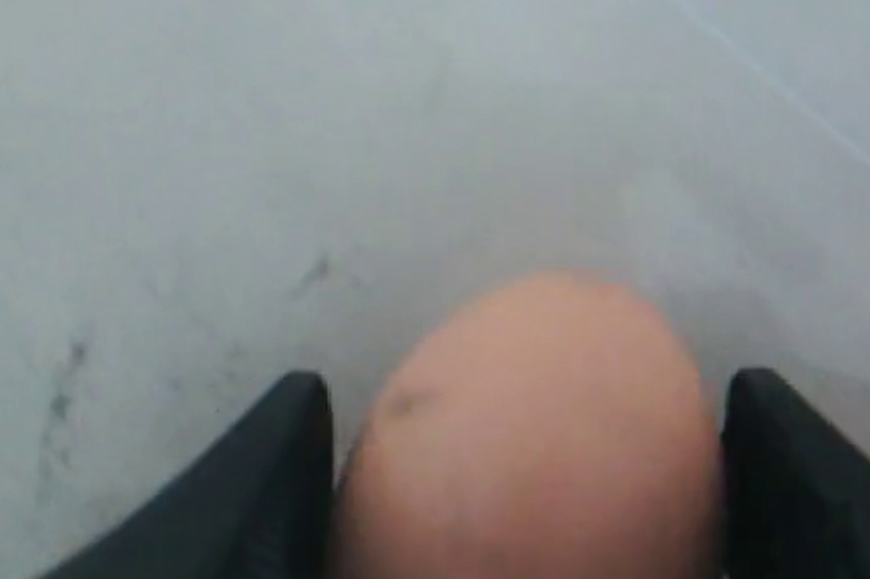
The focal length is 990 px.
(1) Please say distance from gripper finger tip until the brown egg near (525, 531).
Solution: 2 cm
